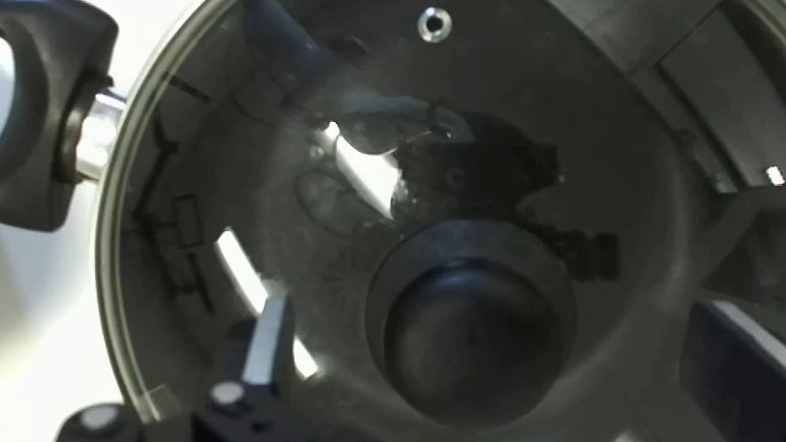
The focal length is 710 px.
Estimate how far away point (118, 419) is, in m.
0.107
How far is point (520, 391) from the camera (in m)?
0.178
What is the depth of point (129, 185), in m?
0.235
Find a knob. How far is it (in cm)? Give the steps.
Pixel: (474, 343)
Edge pixels: (367, 324), (576, 324)
Apparent span = 576 − 367 = 209 px
Physical span ≈ 5.5 cm
Depth = focal length × physical span ÷ apparent span = 710 × 5.5 ÷ 209 = 18.7 cm
